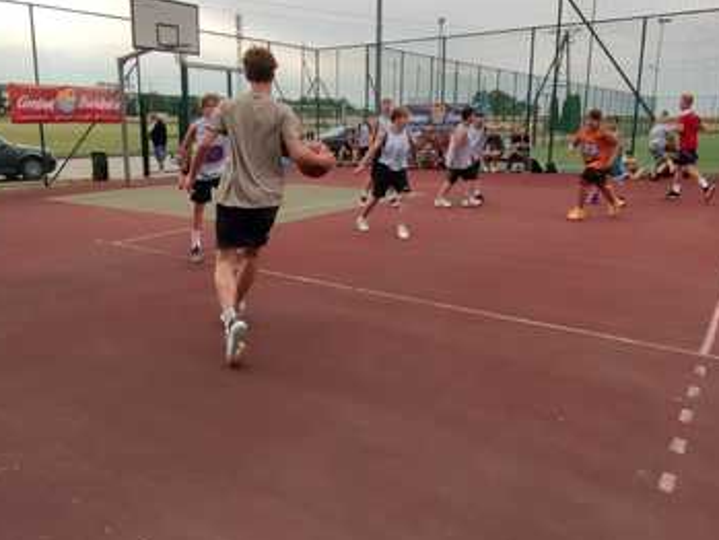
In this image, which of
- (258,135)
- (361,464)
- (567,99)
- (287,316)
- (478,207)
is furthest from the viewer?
(567,99)

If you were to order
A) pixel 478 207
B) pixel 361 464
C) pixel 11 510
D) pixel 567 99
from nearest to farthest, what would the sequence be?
pixel 11 510 < pixel 361 464 < pixel 478 207 < pixel 567 99

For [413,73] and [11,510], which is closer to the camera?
[11,510]

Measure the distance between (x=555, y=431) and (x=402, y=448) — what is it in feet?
2.77

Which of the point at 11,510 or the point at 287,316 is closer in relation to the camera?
the point at 11,510

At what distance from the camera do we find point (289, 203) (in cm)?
1227

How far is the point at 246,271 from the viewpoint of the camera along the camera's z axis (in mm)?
4378

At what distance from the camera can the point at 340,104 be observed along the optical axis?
24.4 m

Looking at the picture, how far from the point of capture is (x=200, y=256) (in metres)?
7.31

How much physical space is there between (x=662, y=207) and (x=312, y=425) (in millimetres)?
10672

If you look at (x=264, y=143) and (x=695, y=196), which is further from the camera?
(x=695, y=196)

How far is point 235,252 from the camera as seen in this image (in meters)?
4.51

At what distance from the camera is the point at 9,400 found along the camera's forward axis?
3.61 metres

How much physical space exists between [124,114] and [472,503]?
15232mm

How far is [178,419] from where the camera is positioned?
11.3ft

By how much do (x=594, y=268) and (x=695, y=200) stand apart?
7.30 meters

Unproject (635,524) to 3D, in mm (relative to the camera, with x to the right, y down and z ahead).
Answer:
(1109, 1030, 2759)

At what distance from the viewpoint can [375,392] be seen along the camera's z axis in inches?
154

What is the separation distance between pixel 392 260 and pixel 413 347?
2835 mm

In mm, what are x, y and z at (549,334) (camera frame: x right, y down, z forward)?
(1421, 487, 5054)

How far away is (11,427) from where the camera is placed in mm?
3302

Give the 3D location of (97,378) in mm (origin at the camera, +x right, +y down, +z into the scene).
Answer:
(-1656, 680, 3940)

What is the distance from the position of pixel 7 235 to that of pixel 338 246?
15.4 ft
